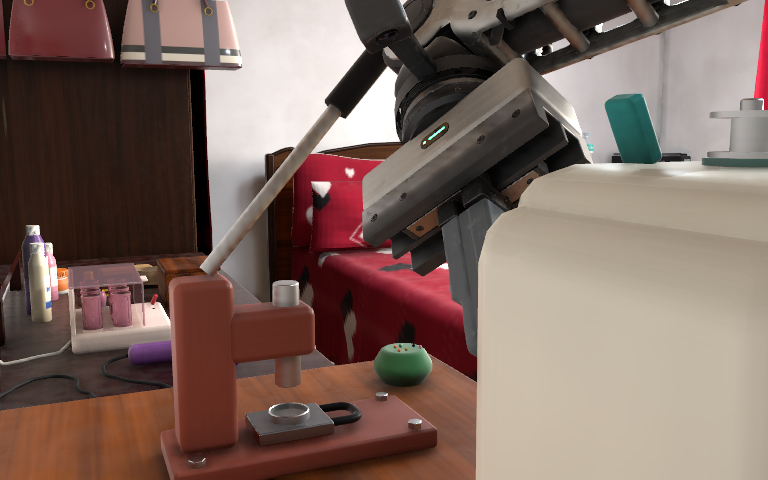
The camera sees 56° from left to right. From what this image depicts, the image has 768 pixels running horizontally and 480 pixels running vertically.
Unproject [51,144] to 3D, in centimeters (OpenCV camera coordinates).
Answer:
(-106.8, -30.7, 233.6)

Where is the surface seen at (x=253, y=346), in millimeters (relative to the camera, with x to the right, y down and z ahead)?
(-113, 92, 628)

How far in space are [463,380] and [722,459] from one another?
0.74m

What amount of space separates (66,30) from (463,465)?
2053mm

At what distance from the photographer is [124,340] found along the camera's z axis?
52.99 inches

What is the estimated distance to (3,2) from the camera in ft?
7.33

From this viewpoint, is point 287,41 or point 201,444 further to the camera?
point 287,41

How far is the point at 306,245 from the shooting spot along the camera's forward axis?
3.62 metres

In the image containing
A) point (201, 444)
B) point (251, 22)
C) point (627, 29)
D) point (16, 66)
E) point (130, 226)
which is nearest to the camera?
point (627, 29)

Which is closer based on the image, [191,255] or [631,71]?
[191,255]

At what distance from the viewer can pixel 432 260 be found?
38.8cm

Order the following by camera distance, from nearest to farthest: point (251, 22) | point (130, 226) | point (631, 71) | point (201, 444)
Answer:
point (201, 444), point (130, 226), point (251, 22), point (631, 71)

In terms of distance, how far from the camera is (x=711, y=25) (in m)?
4.50

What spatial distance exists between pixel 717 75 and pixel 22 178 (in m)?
3.95

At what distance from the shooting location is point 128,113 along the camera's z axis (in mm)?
2415

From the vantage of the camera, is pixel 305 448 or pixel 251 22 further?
pixel 251 22

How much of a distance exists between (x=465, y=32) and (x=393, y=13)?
79 mm

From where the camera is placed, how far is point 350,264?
10.246 feet

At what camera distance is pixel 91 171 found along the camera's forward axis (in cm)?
239.3

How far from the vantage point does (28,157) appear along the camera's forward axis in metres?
2.31

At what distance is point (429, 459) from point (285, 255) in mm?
3196

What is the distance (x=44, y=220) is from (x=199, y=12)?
842 millimetres

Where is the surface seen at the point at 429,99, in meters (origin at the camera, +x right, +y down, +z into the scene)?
(0.023, -0.072, 0.372)
